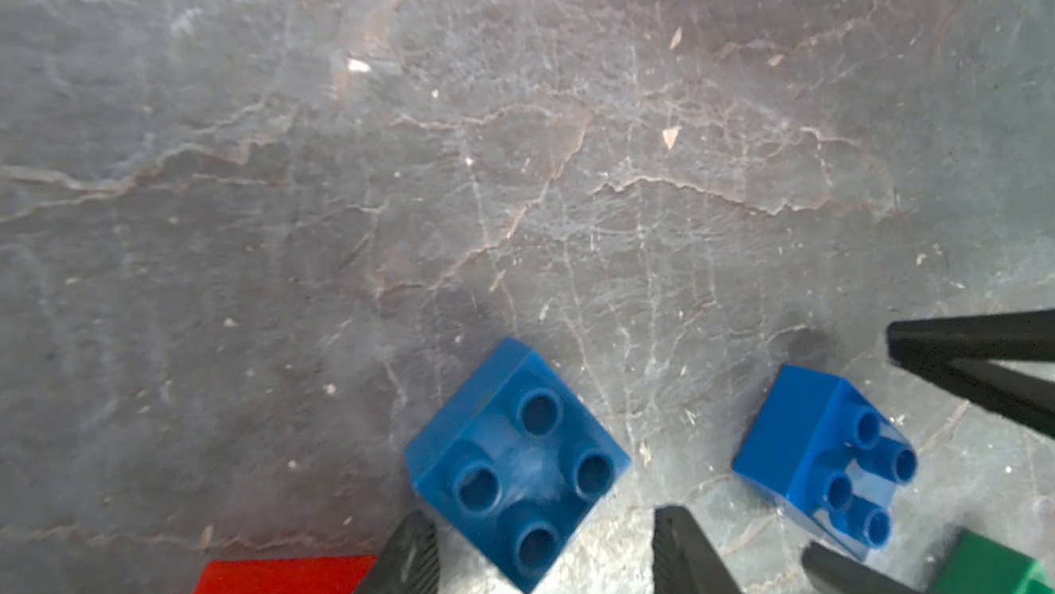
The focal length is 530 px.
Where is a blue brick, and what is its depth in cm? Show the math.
Location: (829, 455)
Edges: (797, 521), (865, 398)
Size in the image = √((865 − 797)² + (521 − 398)²) = 141 px
Real size ≈ 3.3 cm
Distance from the camera = focal length × real size / size in the image = 530 × 3.3 / 141 = 12.4 cm
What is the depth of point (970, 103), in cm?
18.2
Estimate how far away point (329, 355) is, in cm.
10.8
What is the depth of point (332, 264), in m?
0.108
